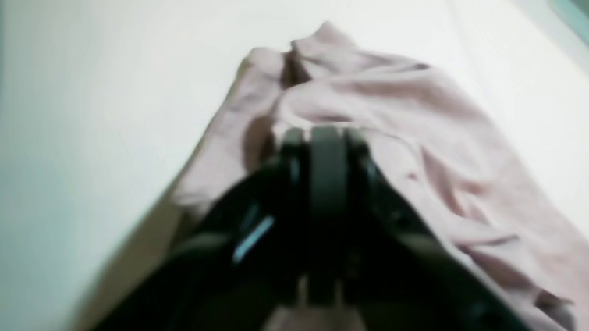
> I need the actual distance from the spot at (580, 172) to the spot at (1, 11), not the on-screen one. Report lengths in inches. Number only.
20.1
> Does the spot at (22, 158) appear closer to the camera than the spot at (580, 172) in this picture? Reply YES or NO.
YES
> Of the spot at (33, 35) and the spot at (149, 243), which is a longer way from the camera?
spot at (33, 35)
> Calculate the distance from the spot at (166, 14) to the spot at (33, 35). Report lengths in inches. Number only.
3.5
